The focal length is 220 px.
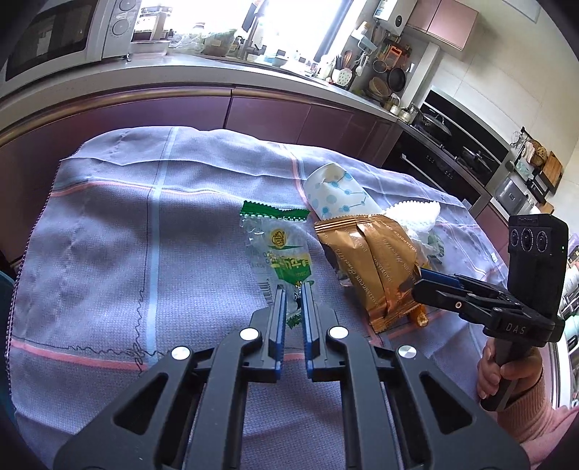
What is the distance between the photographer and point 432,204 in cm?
28.5

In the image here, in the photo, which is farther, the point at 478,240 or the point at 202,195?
the point at 478,240

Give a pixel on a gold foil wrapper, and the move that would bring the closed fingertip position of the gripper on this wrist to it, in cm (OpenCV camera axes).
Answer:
(369, 260), offset (6.2, -1.3, 3.7)

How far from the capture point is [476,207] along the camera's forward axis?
3.886 feet

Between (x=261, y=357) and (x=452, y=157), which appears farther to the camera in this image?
(x=452, y=157)

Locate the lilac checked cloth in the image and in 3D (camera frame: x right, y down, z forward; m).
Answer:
[109,235], at (-0.139, 0.001, 0.127)

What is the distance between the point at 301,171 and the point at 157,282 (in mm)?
223

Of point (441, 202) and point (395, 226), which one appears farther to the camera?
point (441, 202)

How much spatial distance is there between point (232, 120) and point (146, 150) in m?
0.401

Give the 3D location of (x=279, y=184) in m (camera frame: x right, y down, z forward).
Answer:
(-0.015, -0.058, 0.259)

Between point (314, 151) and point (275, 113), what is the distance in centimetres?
38.7

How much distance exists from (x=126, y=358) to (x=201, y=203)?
0.130 meters

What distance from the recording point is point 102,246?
0.393 feet

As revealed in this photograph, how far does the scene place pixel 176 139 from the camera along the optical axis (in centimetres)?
22.4

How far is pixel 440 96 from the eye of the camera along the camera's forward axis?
136.3 centimetres

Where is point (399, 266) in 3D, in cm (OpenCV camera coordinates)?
(8.7, 2.7, 16.4)

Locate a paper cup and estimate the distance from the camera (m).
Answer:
(337, 195), 0.216 m

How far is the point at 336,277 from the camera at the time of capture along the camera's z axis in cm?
18.7

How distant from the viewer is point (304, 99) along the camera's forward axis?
0.665m

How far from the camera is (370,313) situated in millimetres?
164
